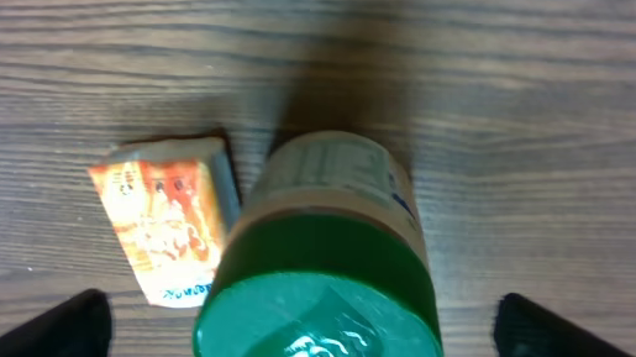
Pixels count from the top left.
By what amount is the surface at [474, 245] deeper than the surface at [521, 129]? Roughly is fine.
about 3 cm
Which is the far one, the surface at [593, 143] or the surface at [589, 318]?
the surface at [589, 318]
From the camera, how far is the surface at [82, 52]? Roughly is fine.
about 16 cm
Measure how far the surface at [82, 52] and the surface at [521, 129] are from each other. Roughly is fine.
about 18 cm
Depth to the surface at [485, 104], please. Roughly is fine.
about 15 cm
what is distance of the surface at [582, 192] to the camera
Roughly is fine.
about 16 cm
